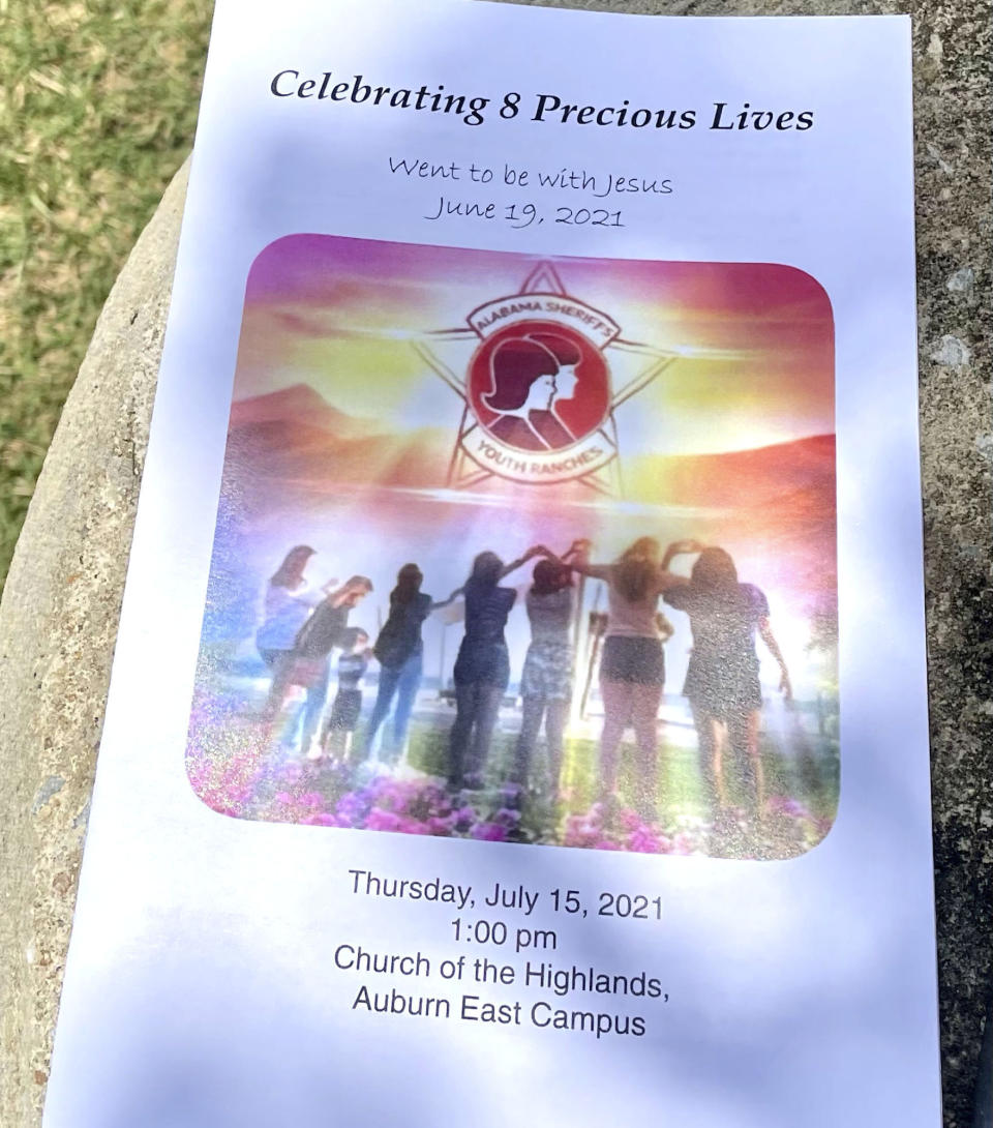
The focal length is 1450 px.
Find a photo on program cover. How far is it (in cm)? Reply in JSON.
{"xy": [524, 551], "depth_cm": 25.7}
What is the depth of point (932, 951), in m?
0.243
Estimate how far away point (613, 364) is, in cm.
26.5
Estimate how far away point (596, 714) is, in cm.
25.2
